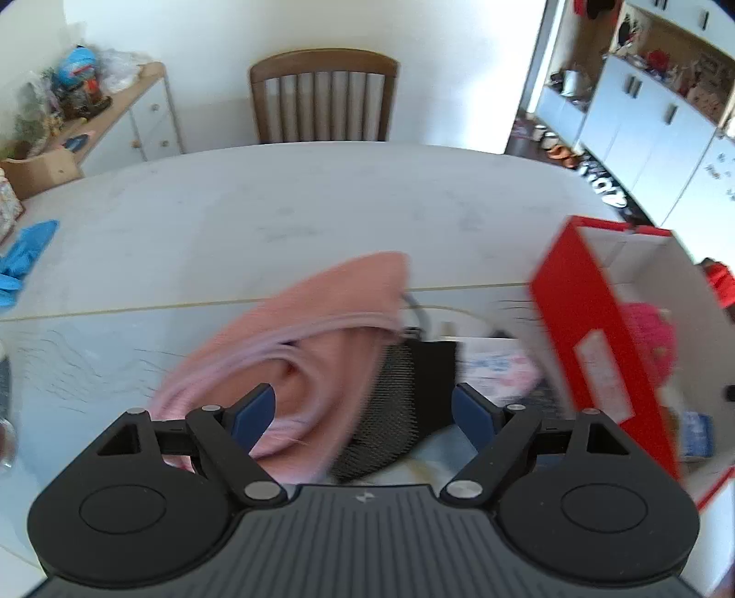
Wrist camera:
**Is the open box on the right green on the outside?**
No, the outside of the open box is red.

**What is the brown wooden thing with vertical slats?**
It is a wooden chair with a slatted back.

**Tell me how far it is between point [243, 130] and the spot at [322, 322]. Use a full sentence.**
The segment joining point [243, 130] and the spot at [322, 322] has a length of 1099 mm.

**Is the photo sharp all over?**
No, parts are blurry.

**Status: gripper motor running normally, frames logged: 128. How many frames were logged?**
The status says 128 frames were logged.

**Please estimate how far point [423, 410] lies from point [131, 177]. Use a full sentence.**
Measured point to point, point [423, 410] and point [131, 177] are 560 mm apart.

**How far away from the viewer does the spot at [322, 322] sit? Use a full sentence.**
The spot at [322, 322] has a depth from the camera of 230 mm.

